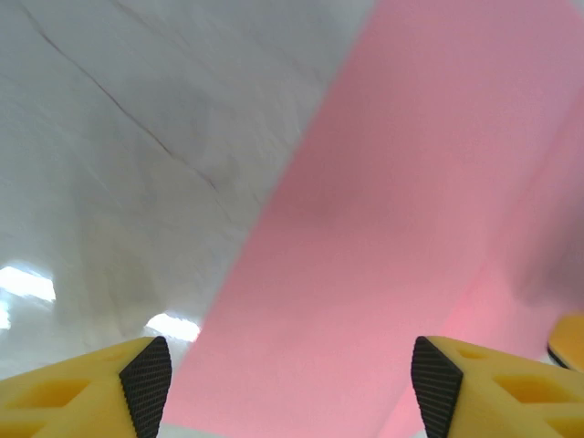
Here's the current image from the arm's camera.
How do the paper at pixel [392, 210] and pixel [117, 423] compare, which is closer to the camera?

pixel [117, 423]

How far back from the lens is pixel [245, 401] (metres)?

The camera is 0.126 m from pixel [245, 401].

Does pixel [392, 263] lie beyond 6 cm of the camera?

Yes

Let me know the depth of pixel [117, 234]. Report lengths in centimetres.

9.9 cm or so.

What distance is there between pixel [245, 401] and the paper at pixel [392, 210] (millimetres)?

About 85 mm apart.

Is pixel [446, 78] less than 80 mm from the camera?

No

